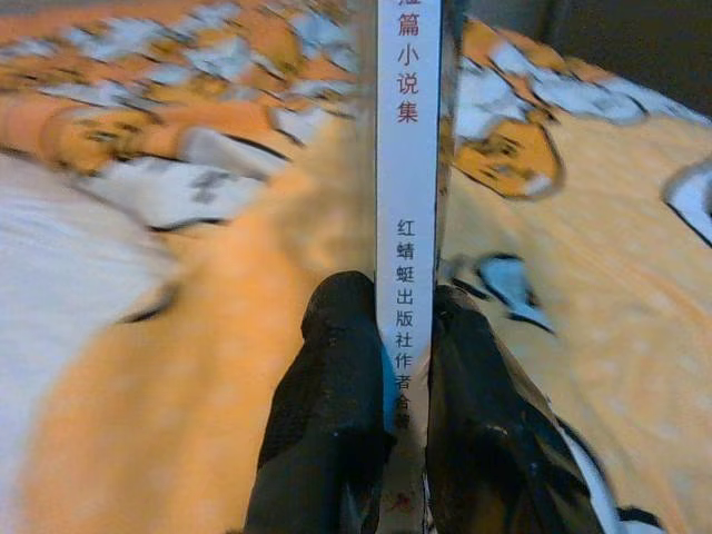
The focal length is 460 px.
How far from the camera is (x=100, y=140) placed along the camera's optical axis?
39.4 centimetres

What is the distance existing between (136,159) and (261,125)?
0.367 feet

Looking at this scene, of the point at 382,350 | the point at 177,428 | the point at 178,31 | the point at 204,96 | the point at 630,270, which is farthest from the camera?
the point at 178,31

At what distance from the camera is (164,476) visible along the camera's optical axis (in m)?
0.193

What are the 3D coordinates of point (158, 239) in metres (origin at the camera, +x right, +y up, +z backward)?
(-0.147, 0.021, -0.332)

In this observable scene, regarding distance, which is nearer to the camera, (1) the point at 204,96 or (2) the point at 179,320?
(2) the point at 179,320

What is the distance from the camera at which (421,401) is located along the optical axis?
8.0 centimetres

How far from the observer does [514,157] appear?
44.2 cm

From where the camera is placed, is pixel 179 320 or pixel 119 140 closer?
pixel 179 320

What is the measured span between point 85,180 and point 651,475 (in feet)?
1.456

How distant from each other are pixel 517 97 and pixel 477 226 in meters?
0.269

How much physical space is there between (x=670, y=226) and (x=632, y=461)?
208 mm

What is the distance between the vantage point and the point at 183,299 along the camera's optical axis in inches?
9.89

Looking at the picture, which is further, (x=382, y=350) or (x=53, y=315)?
(x=53, y=315)

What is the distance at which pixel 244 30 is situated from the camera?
78.7 cm

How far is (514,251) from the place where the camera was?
33.7cm

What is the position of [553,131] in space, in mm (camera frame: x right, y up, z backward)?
(201, 142, -472)

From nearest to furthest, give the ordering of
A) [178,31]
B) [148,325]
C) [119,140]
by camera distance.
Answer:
[148,325], [119,140], [178,31]

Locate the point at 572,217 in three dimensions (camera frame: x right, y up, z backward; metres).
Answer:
(0.172, 0.042, -0.370)

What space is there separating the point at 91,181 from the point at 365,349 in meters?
0.388

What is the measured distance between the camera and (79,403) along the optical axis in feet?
0.709

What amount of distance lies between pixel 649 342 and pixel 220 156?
336mm

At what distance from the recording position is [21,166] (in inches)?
18.38
